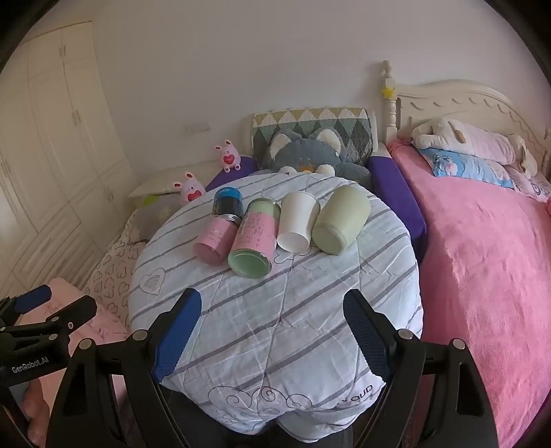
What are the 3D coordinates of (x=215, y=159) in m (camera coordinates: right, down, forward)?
(-0.432, -0.592, 1.528)

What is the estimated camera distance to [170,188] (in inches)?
52.67

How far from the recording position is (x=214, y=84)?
111.8 cm

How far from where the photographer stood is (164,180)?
1506 mm

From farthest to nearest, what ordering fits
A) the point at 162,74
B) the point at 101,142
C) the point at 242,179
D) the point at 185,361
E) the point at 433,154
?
the point at 101,142
the point at 162,74
the point at 433,154
the point at 242,179
the point at 185,361

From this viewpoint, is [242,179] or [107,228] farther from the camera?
[107,228]

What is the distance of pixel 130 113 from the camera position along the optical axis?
134.1 cm

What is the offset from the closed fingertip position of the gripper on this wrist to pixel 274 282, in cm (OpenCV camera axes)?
(0.4, 3.3, 18.8)

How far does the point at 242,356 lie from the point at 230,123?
142.4 centimetres

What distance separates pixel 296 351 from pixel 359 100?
128.6 centimetres

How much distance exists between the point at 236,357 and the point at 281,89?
1326mm

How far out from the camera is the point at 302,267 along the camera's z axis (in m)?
0.328

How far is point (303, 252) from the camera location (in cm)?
35.2

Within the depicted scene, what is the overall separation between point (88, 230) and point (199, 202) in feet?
5.345

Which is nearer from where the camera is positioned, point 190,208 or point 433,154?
point 190,208

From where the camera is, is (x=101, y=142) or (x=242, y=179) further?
(x=101, y=142)

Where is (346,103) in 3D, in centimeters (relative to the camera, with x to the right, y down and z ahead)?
(44.0, -77.6, 101.5)

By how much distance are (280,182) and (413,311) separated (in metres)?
0.437

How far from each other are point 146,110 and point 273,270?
5.928 ft

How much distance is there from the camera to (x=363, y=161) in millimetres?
979

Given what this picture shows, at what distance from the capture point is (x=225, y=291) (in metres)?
0.320

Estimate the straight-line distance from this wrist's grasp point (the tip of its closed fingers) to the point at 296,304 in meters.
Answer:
0.165

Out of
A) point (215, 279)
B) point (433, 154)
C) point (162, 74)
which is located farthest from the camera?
point (162, 74)

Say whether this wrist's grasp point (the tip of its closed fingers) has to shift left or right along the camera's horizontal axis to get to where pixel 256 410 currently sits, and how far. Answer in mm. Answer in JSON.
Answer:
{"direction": "left", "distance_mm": 20}

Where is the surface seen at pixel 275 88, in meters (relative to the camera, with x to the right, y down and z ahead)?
(0.023, -0.894, 1.060)

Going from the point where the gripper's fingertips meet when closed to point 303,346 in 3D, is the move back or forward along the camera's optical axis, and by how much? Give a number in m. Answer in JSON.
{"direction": "forward", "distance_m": 0.102}

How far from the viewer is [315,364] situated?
8.30 inches
